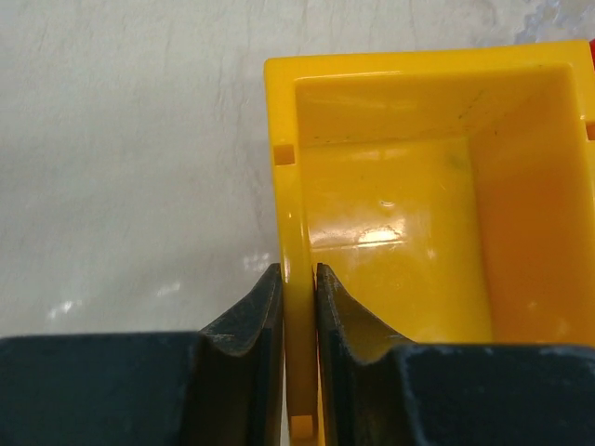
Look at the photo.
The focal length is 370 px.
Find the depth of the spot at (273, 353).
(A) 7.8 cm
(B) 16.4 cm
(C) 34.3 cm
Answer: A
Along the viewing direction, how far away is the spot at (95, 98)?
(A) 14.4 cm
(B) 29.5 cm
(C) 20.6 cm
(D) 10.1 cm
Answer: C
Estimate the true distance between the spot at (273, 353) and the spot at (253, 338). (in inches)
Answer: 0.3 in
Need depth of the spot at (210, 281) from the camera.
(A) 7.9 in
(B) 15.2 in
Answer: A
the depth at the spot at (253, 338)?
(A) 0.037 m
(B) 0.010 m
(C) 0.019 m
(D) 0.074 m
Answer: D
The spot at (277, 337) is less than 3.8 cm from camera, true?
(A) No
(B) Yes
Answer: A
